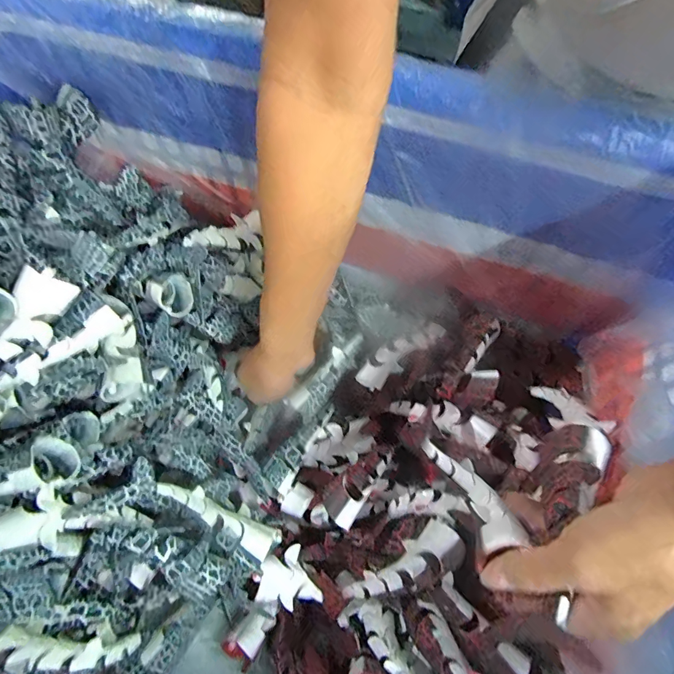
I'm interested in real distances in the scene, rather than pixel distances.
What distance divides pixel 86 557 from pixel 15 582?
62 mm

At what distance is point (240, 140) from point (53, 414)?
0.354 metres

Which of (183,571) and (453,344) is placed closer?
(183,571)

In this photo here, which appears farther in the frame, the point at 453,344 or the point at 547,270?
the point at 453,344

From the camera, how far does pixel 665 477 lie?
238 mm

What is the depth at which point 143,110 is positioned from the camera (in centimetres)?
48.0

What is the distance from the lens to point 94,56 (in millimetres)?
437

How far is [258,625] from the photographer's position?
0.496m

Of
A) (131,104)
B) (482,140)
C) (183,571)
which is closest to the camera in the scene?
(482,140)

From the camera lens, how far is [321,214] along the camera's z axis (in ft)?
1.088

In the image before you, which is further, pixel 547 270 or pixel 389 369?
pixel 389 369

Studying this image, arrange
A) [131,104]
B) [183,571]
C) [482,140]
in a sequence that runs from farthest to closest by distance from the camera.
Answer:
[131,104], [183,571], [482,140]

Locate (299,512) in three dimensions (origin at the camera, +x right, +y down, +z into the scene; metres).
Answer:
(-0.047, 0.221, 0.518)

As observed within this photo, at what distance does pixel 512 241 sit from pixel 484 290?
0.108 meters

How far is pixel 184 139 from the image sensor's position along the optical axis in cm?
50.4

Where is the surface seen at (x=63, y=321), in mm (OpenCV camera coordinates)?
(-261, -14, 393)

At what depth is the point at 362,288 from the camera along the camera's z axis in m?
0.647

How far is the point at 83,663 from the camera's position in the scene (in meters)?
0.374

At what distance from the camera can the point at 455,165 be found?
40.5cm

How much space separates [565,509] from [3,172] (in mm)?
582

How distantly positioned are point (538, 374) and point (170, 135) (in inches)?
22.24

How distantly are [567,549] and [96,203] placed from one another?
0.561 m

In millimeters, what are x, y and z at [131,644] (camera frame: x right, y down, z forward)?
(-203, 303, 406)
